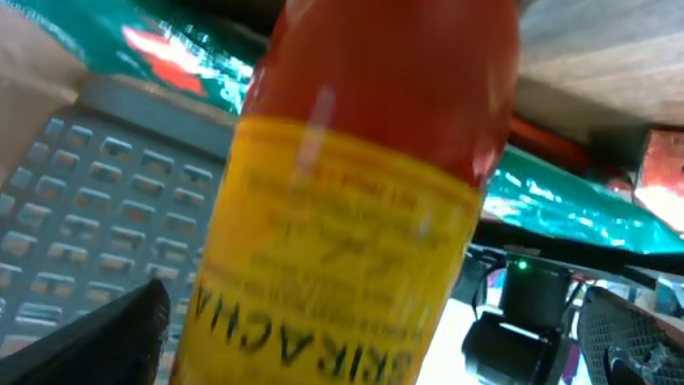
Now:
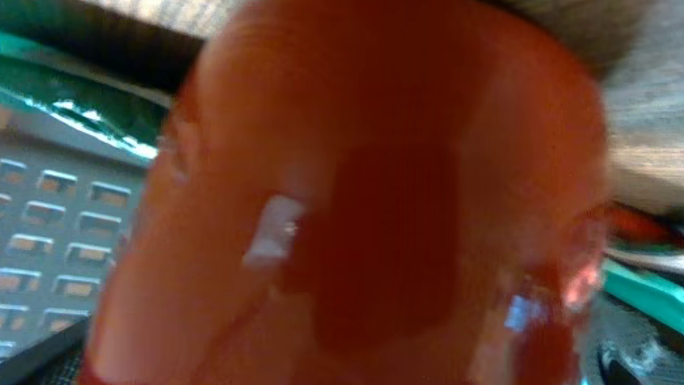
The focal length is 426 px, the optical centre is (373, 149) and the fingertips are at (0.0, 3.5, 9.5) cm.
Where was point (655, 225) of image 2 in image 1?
[586, 155]
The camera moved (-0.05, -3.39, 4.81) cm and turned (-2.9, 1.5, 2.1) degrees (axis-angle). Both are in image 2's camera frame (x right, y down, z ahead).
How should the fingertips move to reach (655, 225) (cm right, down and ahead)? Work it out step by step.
Match in image 1: (586, 155)
Lens distortion: small
With the camera's turn undone = (586, 155) rotated by (2.9, -1.5, -2.1) degrees = (572, 126)
Shift in y = 126 − 225 = -99 px
Pixels from centre = 126 − 149 = -23 px
Depth = (focal length × move down − pixels from centre × move ahead) / shift = (426 × (-3.39) − (-23) × 4.81) / (-99) = (-1444.14 − (-110.63)) / (-99) = -1333.51 / (-99) = 13.5 cm
Right of the camera = (x − centre x) × depth / focal length = (655 − 373) × 13.5 / 426 = 8.9 cm
Down from the camera = (y − centre y) × depth / focal length = (225 − 149) × 13.5 / 426 = 2.4 cm
Offset = (right, down, depth) − fingertips = (8.9, 2.4, 13.5) − (0.0, 3.5, 9.5) = (8.9, -1.1, 4.0) cm
If I closed now, would that point be between the fingertips? no
